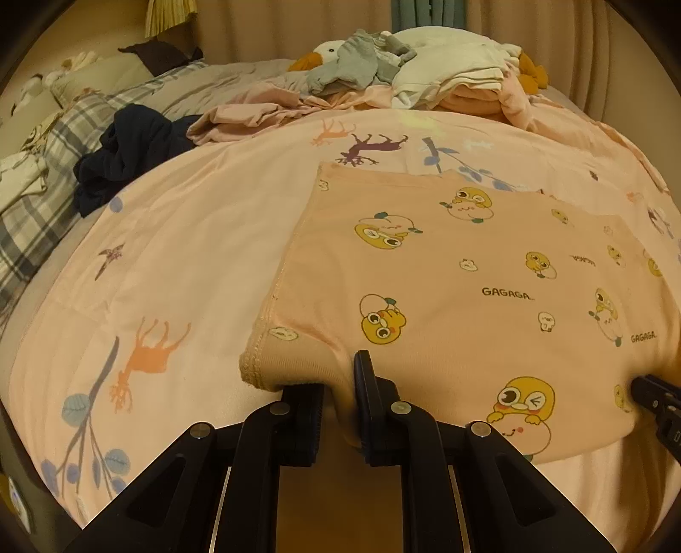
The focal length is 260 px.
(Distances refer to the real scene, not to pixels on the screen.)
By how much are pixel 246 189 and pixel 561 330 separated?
299mm

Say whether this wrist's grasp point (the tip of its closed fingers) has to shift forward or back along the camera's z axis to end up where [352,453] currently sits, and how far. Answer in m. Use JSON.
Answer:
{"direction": "back", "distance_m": 0.033}

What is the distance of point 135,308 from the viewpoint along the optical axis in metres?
0.163

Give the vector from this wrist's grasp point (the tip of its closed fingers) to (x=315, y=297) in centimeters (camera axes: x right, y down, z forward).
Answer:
(-1.2, -3.2, 0.0)

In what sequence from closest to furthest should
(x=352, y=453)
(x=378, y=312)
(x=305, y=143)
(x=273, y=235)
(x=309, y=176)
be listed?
(x=352, y=453)
(x=378, y=312)
(x=273, y=235)
(x=309, y=176)
(x=305, y=143)

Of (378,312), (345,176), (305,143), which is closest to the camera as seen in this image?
(378,312)

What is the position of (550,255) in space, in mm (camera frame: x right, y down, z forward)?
(156, -27, 147)

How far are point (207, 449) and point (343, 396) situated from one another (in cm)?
5.4

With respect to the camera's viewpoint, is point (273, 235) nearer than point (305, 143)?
Yes

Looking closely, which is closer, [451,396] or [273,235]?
[451,396]

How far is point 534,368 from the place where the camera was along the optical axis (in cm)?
10.5

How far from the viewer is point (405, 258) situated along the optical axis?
0.516ft

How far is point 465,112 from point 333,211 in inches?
16.58

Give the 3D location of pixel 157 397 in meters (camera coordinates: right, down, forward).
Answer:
(-0.108, 0.063, 0.119)

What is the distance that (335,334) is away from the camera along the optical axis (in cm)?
12.0

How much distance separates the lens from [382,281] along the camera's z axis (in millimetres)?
146

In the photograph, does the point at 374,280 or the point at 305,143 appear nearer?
the point at 374,280

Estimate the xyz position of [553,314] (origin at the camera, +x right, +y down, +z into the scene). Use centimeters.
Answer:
(13.0, 1.4, 12.1)

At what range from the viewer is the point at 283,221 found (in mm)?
208

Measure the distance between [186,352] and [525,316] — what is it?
201 millimetres

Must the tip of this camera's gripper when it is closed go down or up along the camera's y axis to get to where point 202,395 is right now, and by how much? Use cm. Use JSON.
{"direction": "down", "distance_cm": 2.1}

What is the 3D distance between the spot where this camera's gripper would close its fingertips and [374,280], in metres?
0.048

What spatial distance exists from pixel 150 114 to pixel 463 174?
502 millimetres

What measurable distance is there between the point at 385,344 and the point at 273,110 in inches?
18.09

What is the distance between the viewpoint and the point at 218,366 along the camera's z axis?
13.1 centimetres

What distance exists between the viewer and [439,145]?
0.296 metres

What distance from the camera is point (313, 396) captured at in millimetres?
86
